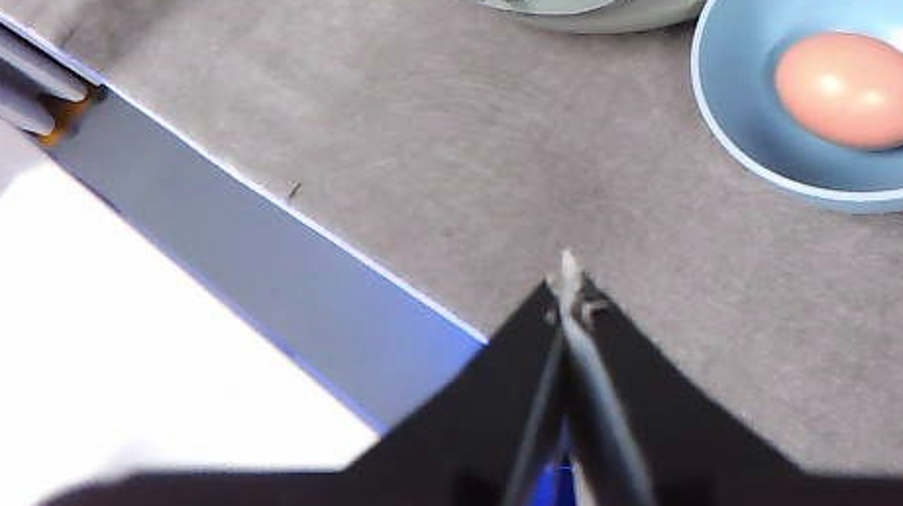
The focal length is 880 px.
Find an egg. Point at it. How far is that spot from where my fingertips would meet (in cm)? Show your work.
Where the fingertips would meet: pixel (568, 299), depth ≈ 13.4 cm
Egg: pixel (849, 87), depth ≈ 32.9 cm
Forward = object depth - fingertip depth = 32.9 - 13.4 = 19.5 cm
Right of the fingertips ≈ 10.4 cm
Down from the fingertips ≈ -4.1 cm
Distance = √(forward² + right² + down²) = √(19.5² + 10.4² + (-4.1)²) = 22.5 cm
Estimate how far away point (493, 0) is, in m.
0.383
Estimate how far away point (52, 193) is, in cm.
47.6
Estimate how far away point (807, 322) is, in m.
0.327
